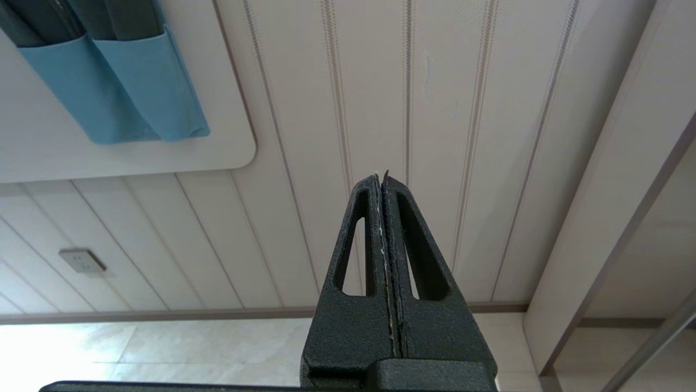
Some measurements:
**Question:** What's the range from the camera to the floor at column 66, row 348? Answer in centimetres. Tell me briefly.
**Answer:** That's 113.5 cm.

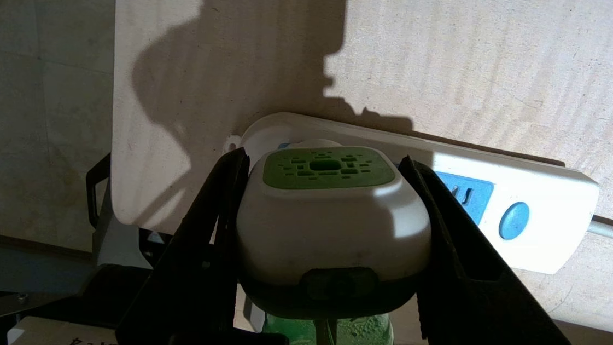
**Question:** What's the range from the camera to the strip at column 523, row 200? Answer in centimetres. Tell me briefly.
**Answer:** That's 17.4 cm.

